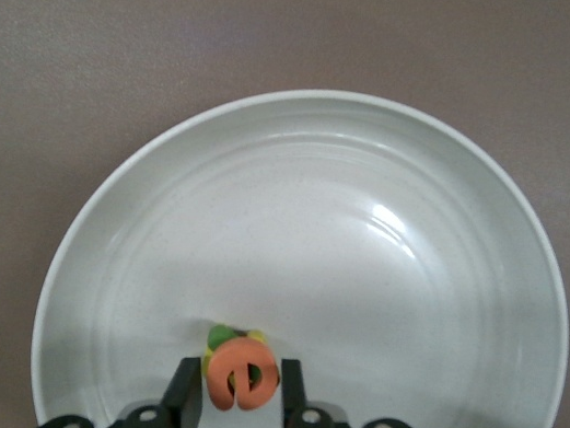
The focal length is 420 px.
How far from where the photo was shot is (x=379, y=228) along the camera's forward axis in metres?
0.175

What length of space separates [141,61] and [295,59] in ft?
0.197

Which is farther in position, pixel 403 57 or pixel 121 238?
pixel 403 57

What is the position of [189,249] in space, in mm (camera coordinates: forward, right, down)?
(166, -38, 14)

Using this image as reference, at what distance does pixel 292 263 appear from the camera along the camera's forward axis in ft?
0.564

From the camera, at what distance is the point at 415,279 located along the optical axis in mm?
178

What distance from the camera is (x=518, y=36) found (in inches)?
7.13

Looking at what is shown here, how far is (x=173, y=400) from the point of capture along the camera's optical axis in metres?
0.123

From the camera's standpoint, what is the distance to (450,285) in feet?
0.587

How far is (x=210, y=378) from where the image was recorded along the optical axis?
14.3 cm

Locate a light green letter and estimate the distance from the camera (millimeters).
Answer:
[225,336], 160 millimeters

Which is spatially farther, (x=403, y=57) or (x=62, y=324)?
(x=403, y=57)

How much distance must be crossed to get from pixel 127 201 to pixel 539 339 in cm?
16.7

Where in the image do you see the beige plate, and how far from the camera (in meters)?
[356, 186], 0.171 meters

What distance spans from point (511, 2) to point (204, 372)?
0.194 metres

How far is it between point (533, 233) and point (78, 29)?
0.617 ft

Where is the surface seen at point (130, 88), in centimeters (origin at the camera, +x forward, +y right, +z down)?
(16.3, -6.0, -4.9)

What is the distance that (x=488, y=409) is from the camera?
17.7 cm
